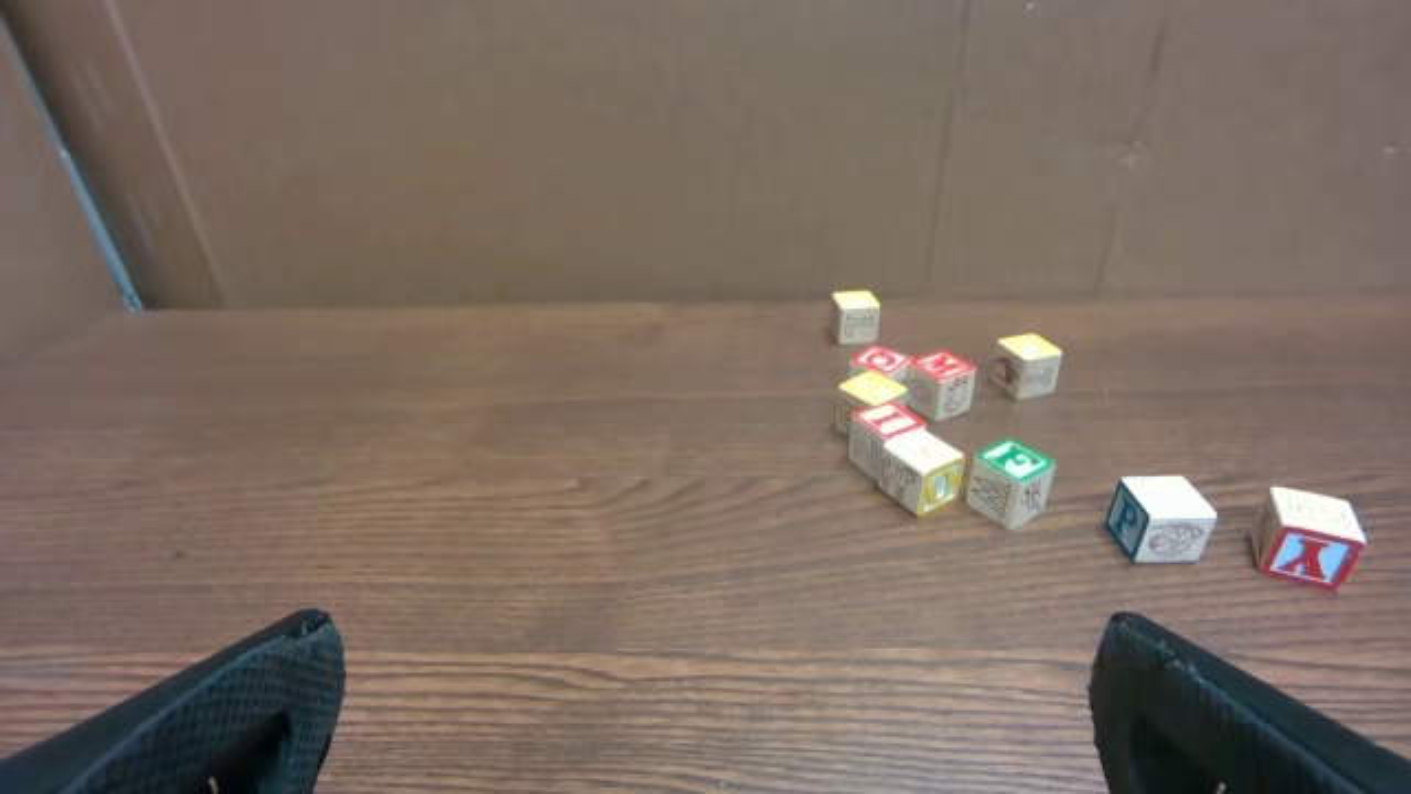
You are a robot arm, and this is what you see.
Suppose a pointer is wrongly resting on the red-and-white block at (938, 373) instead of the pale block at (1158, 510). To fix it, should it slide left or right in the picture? right
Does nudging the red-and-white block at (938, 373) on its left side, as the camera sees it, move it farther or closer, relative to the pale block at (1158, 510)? closer
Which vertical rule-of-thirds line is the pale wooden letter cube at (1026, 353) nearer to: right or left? right
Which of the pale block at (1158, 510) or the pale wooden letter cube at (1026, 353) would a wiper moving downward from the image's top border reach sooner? the pale wooden letter cube
